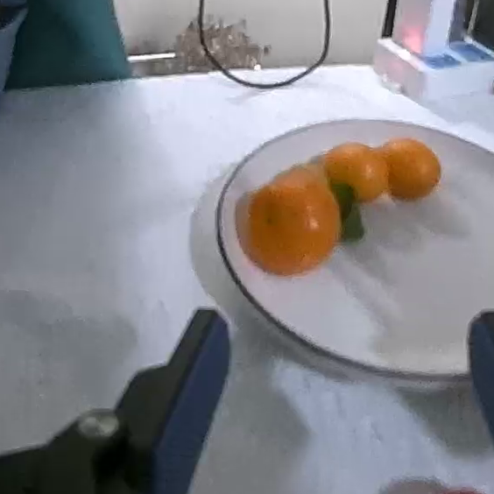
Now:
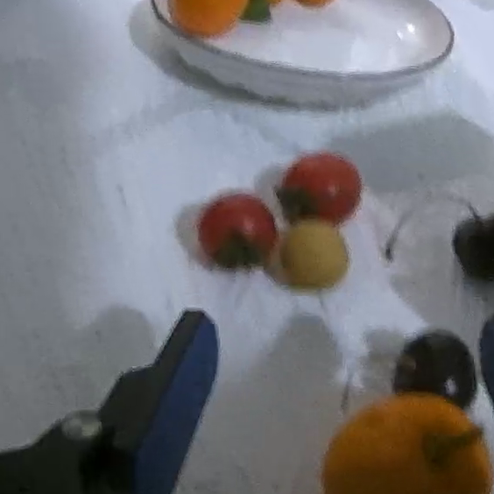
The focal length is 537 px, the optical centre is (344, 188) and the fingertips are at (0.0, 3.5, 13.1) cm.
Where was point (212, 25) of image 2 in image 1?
[297, 266]
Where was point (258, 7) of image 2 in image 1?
[349, 224]
